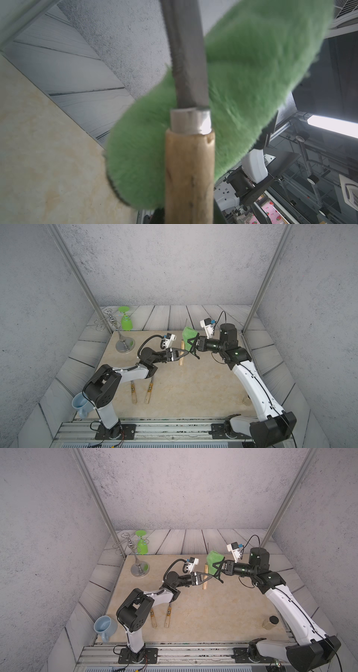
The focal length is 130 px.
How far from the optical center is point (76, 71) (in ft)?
1.561

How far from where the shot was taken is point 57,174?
0.316 meters

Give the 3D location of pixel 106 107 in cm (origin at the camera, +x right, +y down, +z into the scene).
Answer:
(-32.7, -4.3, 53.6)

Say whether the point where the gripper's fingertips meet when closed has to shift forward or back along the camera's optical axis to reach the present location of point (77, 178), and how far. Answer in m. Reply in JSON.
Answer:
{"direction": "forward", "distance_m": 0.257}

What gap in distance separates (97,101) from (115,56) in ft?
0.629

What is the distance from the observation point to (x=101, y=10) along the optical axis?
1.464 feet

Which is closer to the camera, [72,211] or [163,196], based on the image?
[163,196]

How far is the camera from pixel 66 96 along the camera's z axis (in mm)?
488

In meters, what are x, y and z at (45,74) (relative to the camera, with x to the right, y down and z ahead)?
(-0.498, -0.147, 0.452)

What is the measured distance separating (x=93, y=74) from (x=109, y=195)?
1.378ft

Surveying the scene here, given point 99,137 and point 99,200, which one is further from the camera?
point 99,137

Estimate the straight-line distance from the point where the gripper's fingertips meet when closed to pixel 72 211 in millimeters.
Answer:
368

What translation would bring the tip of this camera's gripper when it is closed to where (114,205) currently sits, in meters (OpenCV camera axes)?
(-0.223, 0.214, 0.310)

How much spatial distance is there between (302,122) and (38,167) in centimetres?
106.5

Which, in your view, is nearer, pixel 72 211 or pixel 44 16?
pixel 72 211

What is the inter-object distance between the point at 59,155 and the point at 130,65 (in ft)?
1.193

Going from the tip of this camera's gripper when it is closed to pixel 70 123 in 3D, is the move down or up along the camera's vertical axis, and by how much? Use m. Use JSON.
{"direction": "up", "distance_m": 0.034}

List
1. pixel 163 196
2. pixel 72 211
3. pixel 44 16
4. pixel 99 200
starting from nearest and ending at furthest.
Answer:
pixel 163 196, pixel 72 211, pixel 99 200, pixel 44 16

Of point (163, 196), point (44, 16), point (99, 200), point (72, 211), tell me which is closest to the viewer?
point (163, 196)

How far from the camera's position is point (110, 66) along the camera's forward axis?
19.66 inches

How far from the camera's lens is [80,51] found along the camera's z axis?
1.522ft

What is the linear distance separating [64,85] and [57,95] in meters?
0.045

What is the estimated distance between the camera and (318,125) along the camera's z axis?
591 mm

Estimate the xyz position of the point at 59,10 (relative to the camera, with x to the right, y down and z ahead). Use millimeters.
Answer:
(-416, -338, 422)

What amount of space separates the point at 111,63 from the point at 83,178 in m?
0.391

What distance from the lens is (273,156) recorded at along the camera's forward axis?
67.8cm

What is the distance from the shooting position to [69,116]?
19.72 inches
